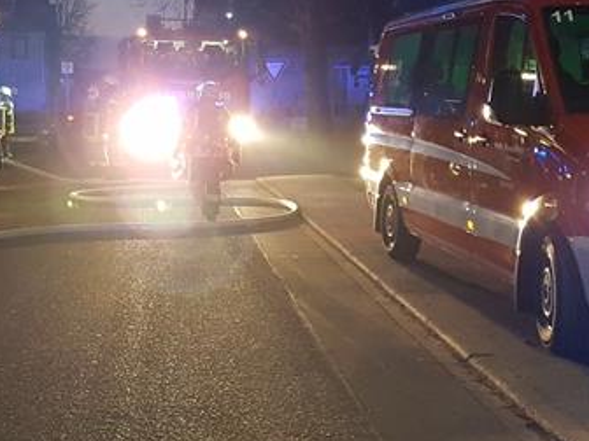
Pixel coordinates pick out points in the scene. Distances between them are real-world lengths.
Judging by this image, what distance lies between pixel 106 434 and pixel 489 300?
460 cm

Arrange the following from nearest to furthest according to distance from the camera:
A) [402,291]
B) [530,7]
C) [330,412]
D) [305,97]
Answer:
[330,412] < [530,7] < [402,291] < [305,97]

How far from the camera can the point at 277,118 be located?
43098 millimetres

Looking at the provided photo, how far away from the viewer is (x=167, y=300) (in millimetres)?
9741

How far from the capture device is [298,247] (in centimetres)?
1316

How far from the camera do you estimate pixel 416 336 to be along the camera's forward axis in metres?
8.65

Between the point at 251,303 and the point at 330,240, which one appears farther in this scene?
the point at 330,240

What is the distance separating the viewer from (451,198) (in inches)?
388

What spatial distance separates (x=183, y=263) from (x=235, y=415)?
5.40 metres

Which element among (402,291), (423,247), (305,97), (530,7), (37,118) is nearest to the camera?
(530,7)

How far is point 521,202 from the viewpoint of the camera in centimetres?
828

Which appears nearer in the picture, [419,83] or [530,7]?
[530,7]

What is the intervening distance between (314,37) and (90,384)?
912 inches

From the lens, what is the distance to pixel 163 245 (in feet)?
42.4

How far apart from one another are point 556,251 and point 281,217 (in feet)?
24.0

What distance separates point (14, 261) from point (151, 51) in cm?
1672

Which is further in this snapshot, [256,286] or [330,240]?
[330,240]

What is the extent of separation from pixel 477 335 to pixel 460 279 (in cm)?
253

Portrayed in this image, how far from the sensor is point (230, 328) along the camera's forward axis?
8.69m

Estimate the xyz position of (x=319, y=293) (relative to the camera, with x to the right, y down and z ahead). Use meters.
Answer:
(0.21, 0.60, 10.36)

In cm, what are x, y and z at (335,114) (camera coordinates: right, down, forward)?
(150, -390, 4569)

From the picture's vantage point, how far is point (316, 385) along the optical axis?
7.12 m

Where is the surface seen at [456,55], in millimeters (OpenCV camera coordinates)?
(1303, -1340, 10107)
